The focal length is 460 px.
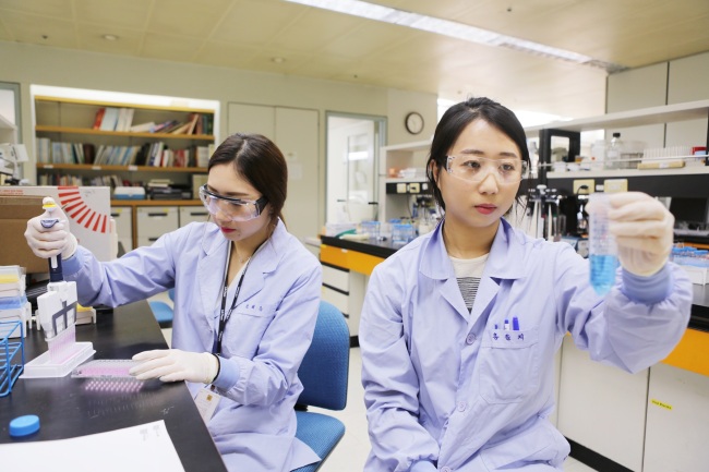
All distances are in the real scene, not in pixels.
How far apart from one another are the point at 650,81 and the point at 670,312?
6.08 metres

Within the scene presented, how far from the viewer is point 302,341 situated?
1.24 m

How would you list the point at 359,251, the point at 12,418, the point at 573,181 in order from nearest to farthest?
the point at 12,418
the point at 573,181
the point at 359,251

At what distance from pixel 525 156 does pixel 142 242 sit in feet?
17.0

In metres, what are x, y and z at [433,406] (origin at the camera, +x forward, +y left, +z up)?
(1.06, -0.18, -0.39)

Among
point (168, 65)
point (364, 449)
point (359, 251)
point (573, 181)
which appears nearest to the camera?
point (364, 449)

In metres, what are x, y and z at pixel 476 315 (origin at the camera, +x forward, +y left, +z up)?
(1.04, -0.28, -0.18)

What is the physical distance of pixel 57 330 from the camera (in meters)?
1.05

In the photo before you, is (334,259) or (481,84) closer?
(334,259)

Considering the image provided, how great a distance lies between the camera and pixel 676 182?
234 centimetres

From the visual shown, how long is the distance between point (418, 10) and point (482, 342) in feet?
11.8

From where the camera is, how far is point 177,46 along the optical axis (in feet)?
15.9

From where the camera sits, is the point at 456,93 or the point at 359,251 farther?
the point at 456,93

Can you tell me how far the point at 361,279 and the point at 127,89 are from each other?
369 centimetres

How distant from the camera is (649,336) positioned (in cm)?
81

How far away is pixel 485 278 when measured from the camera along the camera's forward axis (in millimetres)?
1075

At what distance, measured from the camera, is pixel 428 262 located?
1157mm

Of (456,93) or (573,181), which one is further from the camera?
(456,93)

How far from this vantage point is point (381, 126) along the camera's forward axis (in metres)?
6.88

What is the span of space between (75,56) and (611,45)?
227 inches

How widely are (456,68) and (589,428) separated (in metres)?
4.67

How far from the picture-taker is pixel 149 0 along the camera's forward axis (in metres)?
3.72

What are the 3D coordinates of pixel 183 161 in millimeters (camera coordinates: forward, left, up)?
(5711, 2131, 926)
